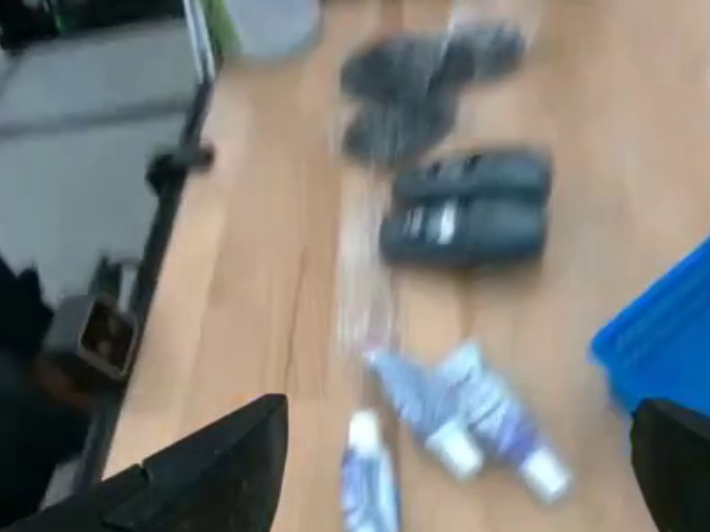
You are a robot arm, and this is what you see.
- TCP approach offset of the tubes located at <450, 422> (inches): 7.0
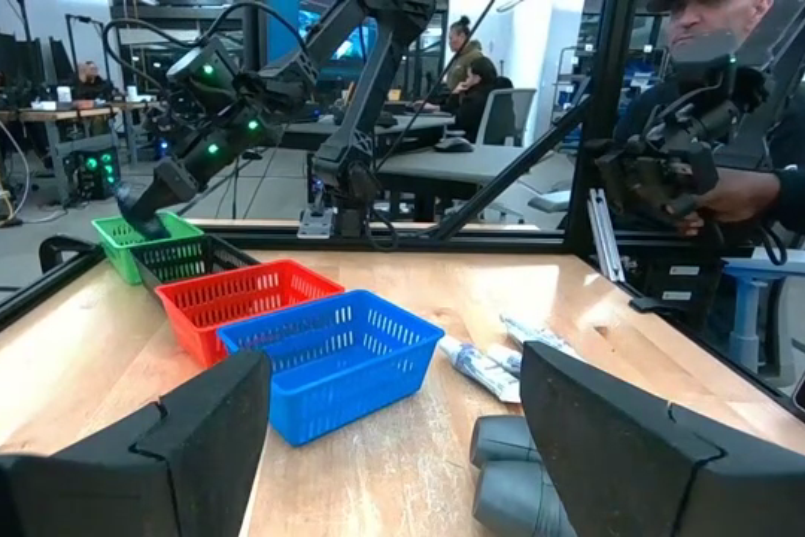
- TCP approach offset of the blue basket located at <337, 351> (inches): 11.9
